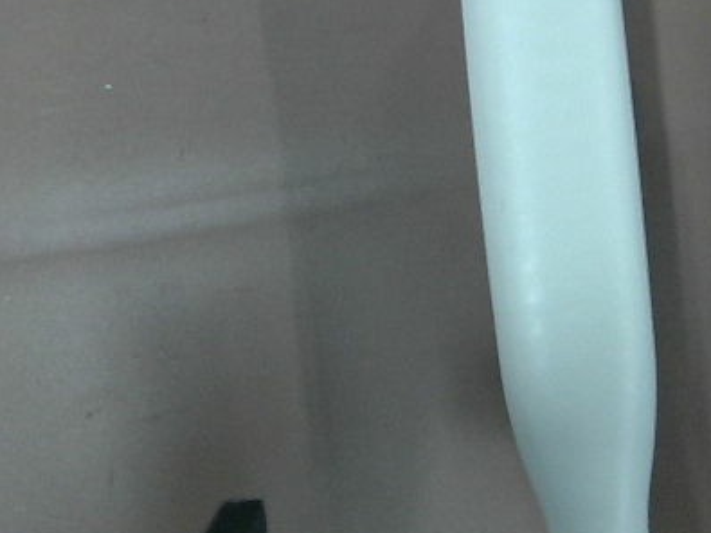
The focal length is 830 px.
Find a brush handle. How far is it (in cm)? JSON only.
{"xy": [557, 234], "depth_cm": 19.9}
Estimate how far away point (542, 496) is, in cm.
20.3
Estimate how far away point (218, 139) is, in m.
0.26
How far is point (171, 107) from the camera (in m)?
0.26
